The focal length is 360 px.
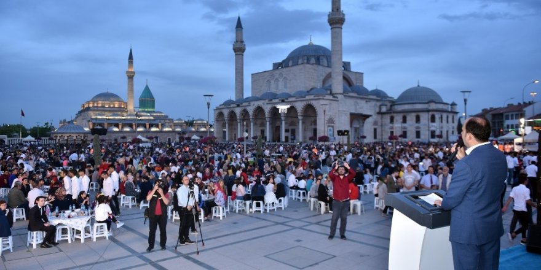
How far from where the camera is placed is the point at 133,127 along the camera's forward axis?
72.4 meters

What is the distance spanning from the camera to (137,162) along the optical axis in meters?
17.8

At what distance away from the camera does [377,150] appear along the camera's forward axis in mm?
23953

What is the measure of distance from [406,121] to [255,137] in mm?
22931

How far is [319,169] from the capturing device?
17.2 meters

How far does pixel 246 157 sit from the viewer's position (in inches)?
844

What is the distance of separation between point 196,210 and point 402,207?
5.59m

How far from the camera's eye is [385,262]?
6.15 metres

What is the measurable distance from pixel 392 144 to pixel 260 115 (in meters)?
19.7

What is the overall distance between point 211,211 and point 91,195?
6.19 meters

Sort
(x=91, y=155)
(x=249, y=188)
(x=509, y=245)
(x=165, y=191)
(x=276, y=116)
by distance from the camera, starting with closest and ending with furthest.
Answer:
1. (x=509, y=245)
2. (x=165, y=191)
3. (x=249, y=188)
4. (x=91, y=155)
5. (x=276, y=116)

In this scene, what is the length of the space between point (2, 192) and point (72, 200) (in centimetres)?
504

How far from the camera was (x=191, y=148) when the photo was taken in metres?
28.4

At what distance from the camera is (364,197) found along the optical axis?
13117mm

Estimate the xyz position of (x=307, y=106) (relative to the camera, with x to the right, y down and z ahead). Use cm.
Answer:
(474, -371, 4694)

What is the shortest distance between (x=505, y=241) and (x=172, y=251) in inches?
259

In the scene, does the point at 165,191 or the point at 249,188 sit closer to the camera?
the point at 165,191

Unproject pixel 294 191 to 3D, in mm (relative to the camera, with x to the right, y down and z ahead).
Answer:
(838, 1991, 12820)

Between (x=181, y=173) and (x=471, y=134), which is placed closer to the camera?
(x=471, y=134)

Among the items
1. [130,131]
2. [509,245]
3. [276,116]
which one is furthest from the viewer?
[130,131]

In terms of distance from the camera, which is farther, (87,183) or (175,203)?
(87,183)

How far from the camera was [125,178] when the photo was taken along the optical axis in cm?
1227

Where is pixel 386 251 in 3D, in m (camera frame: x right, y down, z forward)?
(2.16, 2.19, 6.76)
